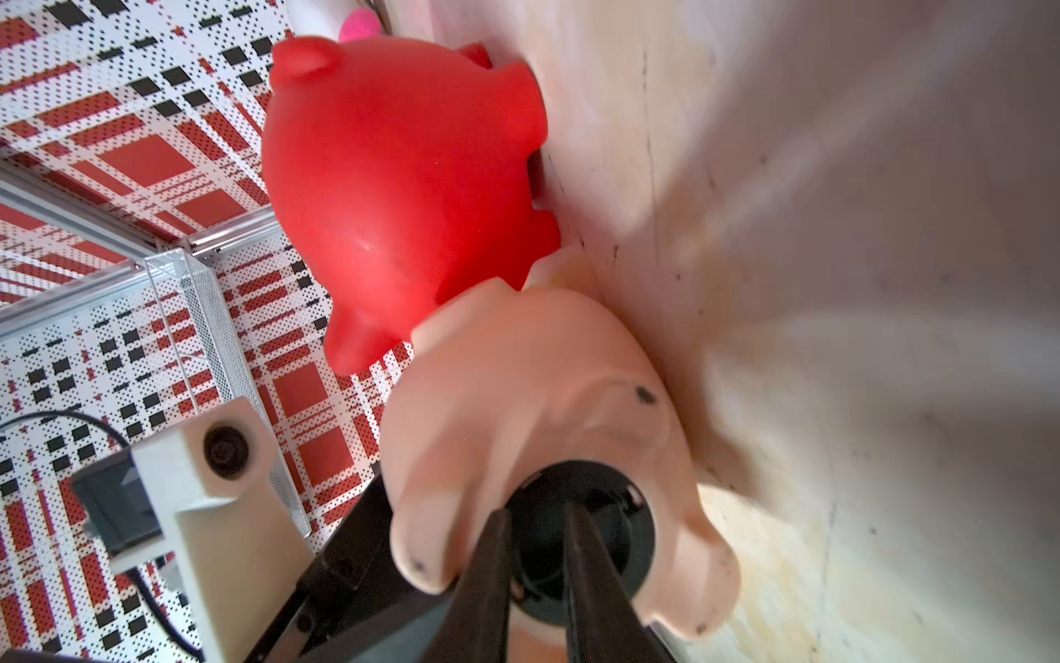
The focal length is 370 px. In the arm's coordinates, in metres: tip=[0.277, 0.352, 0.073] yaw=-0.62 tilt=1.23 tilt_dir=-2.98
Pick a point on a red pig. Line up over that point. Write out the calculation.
Red pig: pixel (403, 132)
Going straight down, the gripper lands at: (535, 537)
Gap right in the image ≈ -0.114 m
Gap up in the image ≈ 0.022 m
Image right, in the arm's axes = (cos(yaw), sin(yaw)) = (cos(-0.62), sin(-0.62)) = (0.814, -0.581)
Image up, in the arm's axes = (-sin(yaw), cos(yaw)) = (0.581, 0.814)
Move = gap right × image right + gap up × image up = -0.114 × (0.814, -0.581) + 0.022 × (0.581, 0.814) = (-0.080, 0.084) m
New position = tip + move = (0.277, 0.352) + (-0.080, 0.084) = (0.197, 0.436) m
Distance to move = √((-0.080)² + 0.084²) = 0.116 m
Lined up before moving (within 0.02 m)? 0.116 ≥ 0.02, so no
